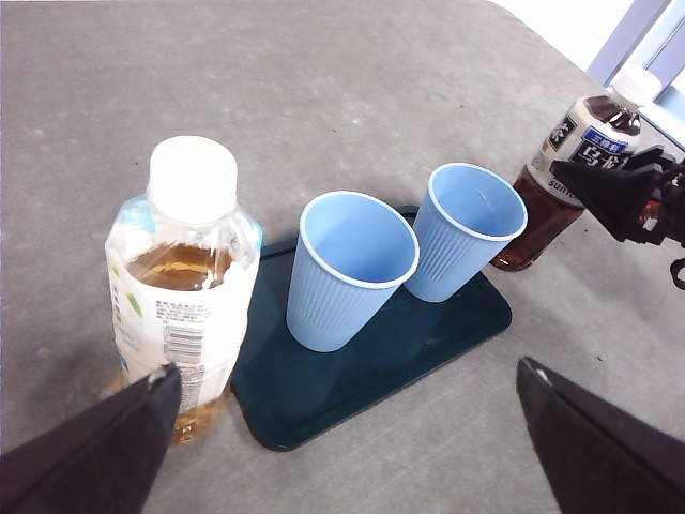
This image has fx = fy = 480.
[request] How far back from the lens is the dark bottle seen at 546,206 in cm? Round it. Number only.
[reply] 44
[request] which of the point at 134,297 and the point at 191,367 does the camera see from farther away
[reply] point at 191,367
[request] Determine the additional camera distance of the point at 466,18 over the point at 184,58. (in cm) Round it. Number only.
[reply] 32
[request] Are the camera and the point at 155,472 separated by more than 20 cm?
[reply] no
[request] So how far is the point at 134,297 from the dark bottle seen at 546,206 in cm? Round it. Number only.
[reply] 36
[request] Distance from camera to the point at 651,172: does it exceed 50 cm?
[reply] no
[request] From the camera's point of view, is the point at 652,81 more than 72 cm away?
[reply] no
